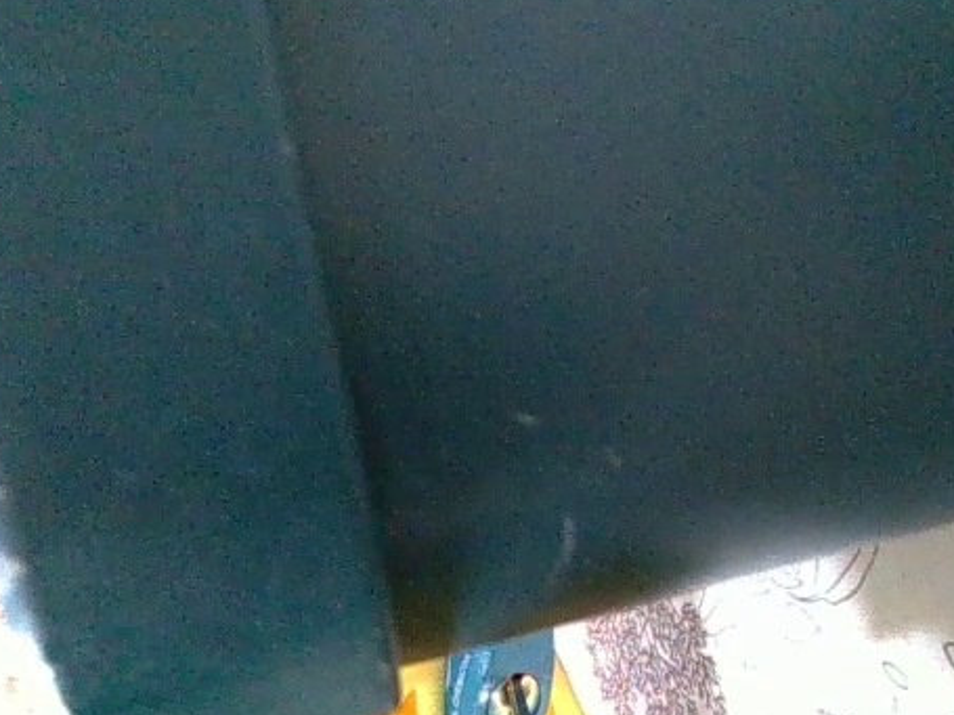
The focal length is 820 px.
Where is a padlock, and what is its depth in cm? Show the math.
Location: (477, 686)
Edges: (445, 704), (551, 678)
Apparent span = sqrt((551 - 445)^2 + (704 - 678)^2) = 109 px
Actual span: about 1.5 cm
Depth = focal length * actual span / apparent span = 820 * 1.5 / 109 = 11.3 cm
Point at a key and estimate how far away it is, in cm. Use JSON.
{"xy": [523, 695], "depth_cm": 11.2}
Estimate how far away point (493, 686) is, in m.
0.11
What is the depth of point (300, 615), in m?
0.05
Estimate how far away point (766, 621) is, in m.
0.12
